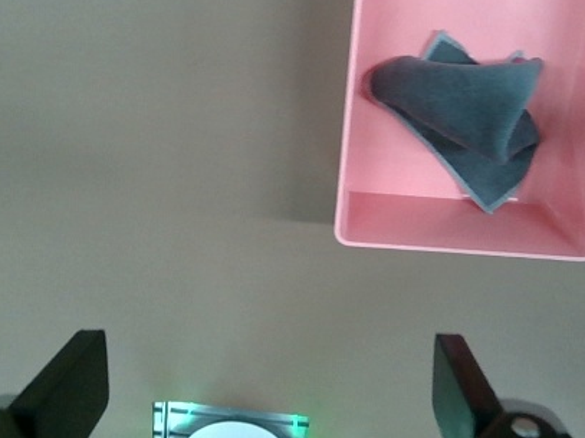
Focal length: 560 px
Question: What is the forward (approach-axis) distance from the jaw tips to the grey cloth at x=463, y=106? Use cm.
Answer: 33.7

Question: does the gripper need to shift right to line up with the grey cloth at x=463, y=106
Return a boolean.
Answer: True

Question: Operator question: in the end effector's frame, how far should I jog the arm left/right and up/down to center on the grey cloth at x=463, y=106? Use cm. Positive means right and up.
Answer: [14.8, 5.4]

